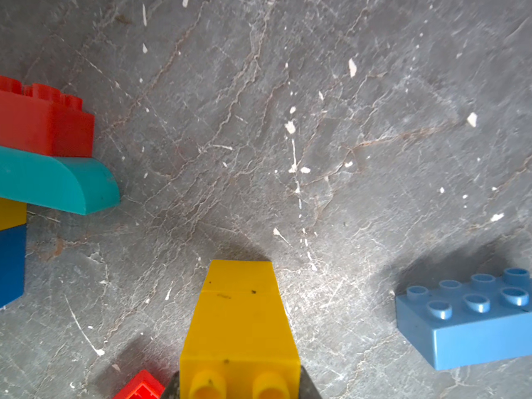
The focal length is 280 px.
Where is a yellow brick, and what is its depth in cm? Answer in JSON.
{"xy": [240, 360], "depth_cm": 6.9}
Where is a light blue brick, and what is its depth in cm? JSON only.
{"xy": [490, 319], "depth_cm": 11.6}
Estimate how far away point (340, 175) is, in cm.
13.7
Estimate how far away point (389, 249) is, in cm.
14.3
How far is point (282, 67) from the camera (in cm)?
12.8
